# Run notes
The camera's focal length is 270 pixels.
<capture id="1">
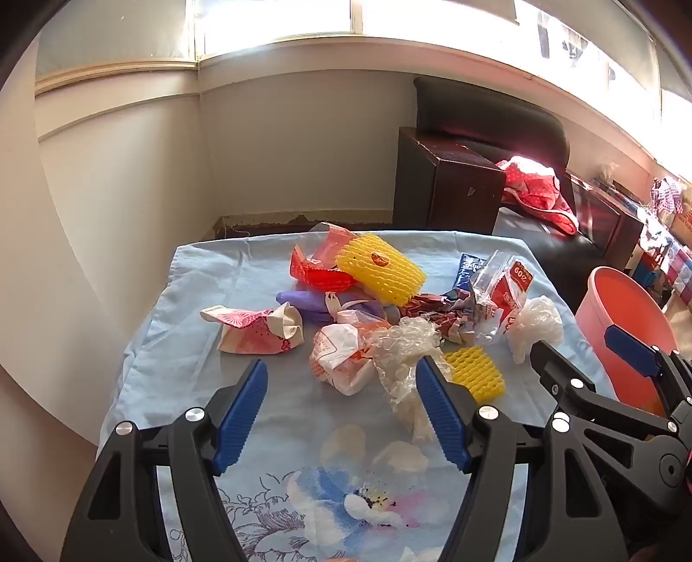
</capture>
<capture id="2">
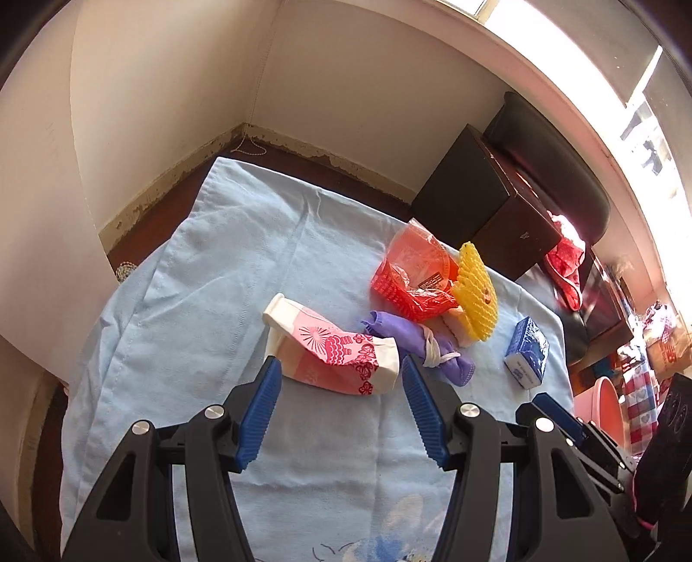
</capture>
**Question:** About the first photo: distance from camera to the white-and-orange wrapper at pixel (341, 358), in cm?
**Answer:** About 17.4 cm from the camera.

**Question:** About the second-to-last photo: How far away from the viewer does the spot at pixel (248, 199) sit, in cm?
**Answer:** Estimated at 131.1 cm.

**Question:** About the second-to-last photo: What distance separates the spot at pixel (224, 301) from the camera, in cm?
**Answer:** 28.0 cm.

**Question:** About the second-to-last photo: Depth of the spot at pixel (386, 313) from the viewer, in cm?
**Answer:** It's roughly 23.7 cm from the lens.

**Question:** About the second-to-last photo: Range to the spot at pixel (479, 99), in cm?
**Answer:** It's about 77.7 cm away.

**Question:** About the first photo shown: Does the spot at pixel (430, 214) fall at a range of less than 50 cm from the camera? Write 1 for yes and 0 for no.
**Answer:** 0

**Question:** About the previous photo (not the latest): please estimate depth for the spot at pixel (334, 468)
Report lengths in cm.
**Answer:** 15.5 cm or so.

